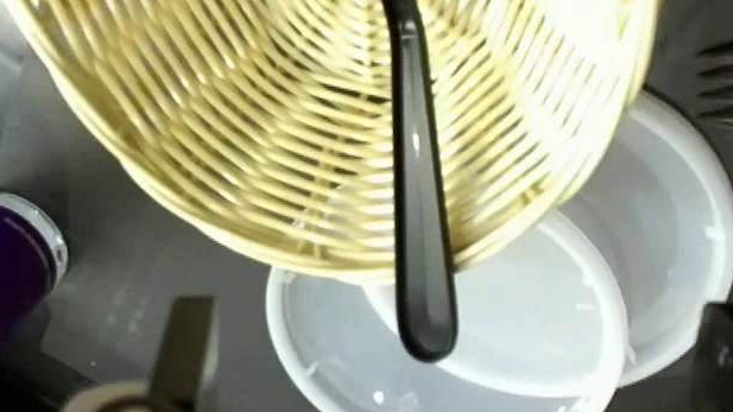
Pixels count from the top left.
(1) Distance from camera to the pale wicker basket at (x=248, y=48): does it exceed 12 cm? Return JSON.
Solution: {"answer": true}
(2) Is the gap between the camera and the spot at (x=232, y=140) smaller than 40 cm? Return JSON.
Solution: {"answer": true}
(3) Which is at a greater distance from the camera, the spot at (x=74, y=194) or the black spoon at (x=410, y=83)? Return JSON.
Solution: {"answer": "spot at (x=74, y=194)"}
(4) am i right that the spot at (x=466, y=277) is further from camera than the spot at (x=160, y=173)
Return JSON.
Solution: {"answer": true}
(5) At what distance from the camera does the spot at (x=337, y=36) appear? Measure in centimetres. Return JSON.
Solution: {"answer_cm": 26.1}
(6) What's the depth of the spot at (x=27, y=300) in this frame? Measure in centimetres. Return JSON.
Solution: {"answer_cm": 32.2}
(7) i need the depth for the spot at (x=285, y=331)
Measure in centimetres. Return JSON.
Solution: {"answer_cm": 31.2}
